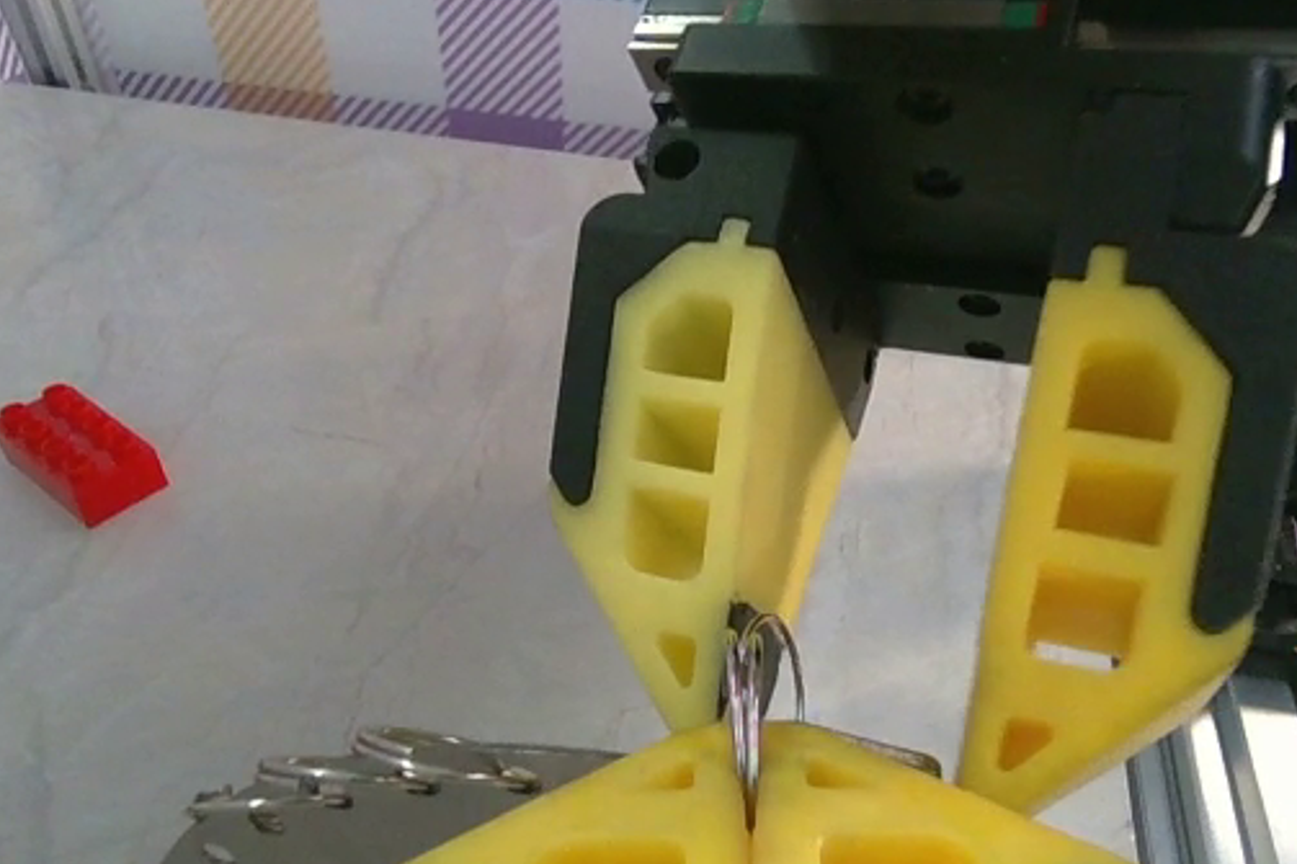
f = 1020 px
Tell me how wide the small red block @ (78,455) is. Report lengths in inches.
1.4 in, roughly.

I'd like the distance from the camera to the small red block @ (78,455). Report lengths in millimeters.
The small red block @ (78,455) sits about 373 mm away.

